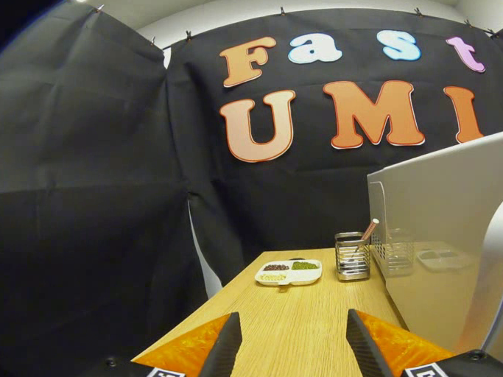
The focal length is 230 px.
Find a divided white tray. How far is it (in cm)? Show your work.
Pixel: (294, 275)
Opposite edges: (256, 273), (321, 271)
Apparent span = √((321 - 256)² + (273 - 271)²) = 65 px
Real span ≈ 15.9 cm
Depth = focal length · real span / apparent span = 230 · 15.9 / 65 = 56.3 cm
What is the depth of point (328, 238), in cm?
91.3
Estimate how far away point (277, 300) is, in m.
0.43
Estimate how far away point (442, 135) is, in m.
0.73
